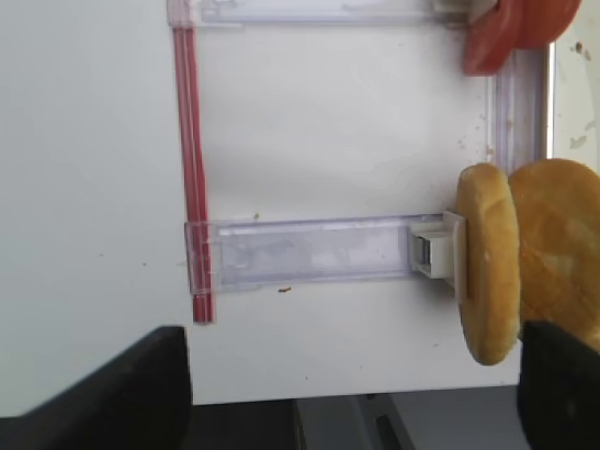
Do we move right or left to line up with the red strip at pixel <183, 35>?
Left
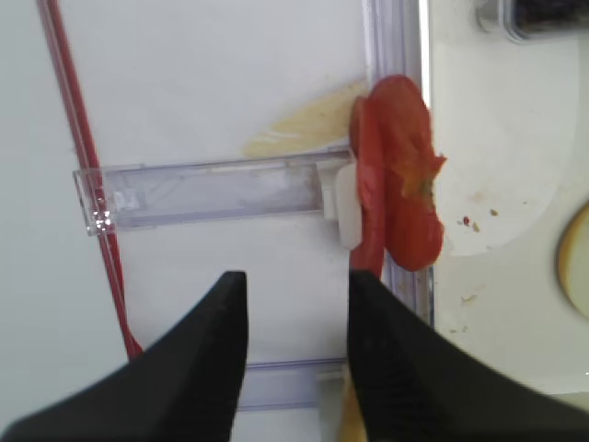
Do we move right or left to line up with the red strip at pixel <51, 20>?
Left
